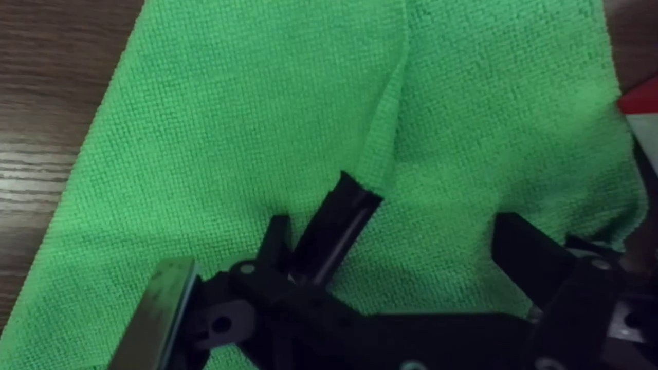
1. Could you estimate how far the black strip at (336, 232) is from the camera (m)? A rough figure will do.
0.13
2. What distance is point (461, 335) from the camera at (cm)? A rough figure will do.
9
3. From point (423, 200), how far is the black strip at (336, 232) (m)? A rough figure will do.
0.04
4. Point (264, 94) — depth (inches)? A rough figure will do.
6
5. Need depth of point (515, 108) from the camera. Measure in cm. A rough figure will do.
15
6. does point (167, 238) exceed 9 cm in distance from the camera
Yes.
